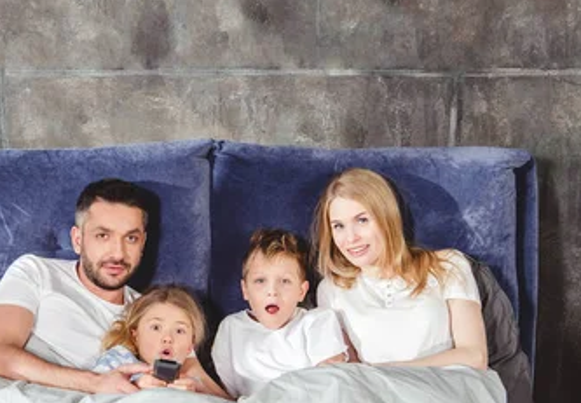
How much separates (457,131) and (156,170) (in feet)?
3.02

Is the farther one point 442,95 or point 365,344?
point 442,95

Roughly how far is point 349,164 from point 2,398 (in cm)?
106

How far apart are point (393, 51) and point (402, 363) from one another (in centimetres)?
97

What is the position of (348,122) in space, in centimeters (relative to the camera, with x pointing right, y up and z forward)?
(17, 23, 275)

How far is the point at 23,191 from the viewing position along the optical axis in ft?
7.70

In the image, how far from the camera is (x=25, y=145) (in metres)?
2.73

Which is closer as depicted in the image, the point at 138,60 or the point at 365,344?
the point at 365,344

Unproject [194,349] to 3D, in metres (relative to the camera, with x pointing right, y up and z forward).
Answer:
(-0.24, -0.38, 2.32)

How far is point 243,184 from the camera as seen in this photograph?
2415mm

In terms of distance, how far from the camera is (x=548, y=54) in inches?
107

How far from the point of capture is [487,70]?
273 centimetres

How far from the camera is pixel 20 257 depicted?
2336mm

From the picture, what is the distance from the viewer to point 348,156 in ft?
7.98

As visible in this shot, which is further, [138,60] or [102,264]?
[138,60]

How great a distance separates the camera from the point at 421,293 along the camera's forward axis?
7.50 feet

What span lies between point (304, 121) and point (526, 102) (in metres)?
0.64

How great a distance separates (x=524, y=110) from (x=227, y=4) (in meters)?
0.91

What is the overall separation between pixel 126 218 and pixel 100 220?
2.6 inches

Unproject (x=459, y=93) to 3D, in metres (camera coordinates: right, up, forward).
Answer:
(0.49, 0.31, 2.74)

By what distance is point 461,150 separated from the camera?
2477 mm
